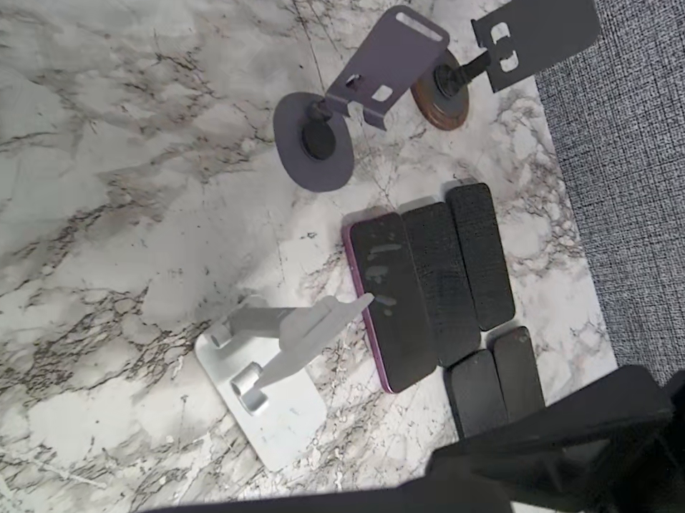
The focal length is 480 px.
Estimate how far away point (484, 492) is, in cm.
8.2
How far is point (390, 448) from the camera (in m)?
0.419
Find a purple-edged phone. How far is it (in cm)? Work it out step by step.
Pixel: (375, 240)
Edge pixels: (370, 219), (412, 384)
Apparent span = √((412 − 370)² + (384 − 219)²) = 170 px
Physical span ≈ 14.4 cm
Distance from the camera = focal length × physical span ÷ apparent span = 480 × 14.4 ÷ 170 = 40.7 cm
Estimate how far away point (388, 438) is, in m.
0.419
